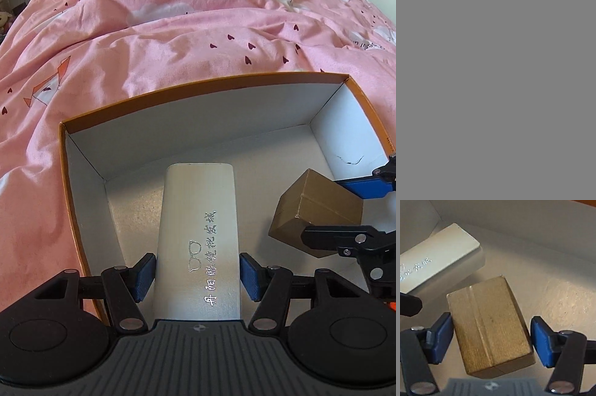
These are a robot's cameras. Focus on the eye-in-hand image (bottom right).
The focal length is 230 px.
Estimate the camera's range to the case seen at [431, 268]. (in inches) 8 in.
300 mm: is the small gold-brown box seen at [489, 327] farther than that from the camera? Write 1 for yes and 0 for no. 0
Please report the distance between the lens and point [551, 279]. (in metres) 0.27 m.
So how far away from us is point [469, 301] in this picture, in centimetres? 15 cm.
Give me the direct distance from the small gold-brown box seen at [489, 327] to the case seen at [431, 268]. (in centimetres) 9 cm.
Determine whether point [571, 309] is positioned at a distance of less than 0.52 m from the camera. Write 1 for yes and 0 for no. 1
